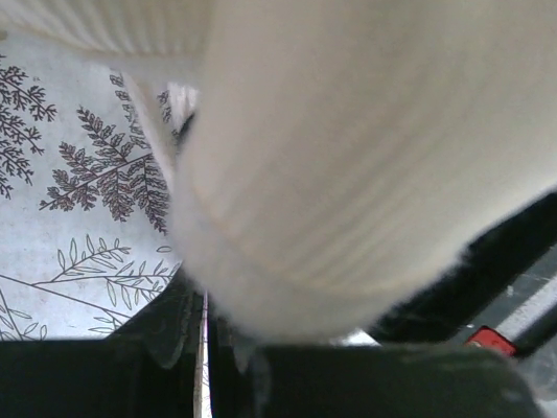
**Question:** Using depth, how far is the surface at (553, 276) from the surface at (143, 211)?
**Answer:** ~0.108 m

**Question:** Next, the distance between the surface at (241, 351) and the surface at (445, 10).
**Answer:** ~0.057 m

**Question:** Give the depth of the surface at (17, 195) relative to the camera.
**Answer:** ~0.127 m

**Question:** Depth-wise, the surface at (154, 314) or the surface at (143, 211): which comes first?
**Answer:** The surface at (154, 314)

**Question:** Is the surface at (241, 351) in front of the surface at (553, 276), as seen from the camera? (yes/no)
**Answer:** Yes

**Question:** From the camera, how far is the surface at (445, 10)?
**Answer:** ~0.065 m

**Question:** depth from camera for the surface at (156, 176)
**Answer:** ~0.138 m

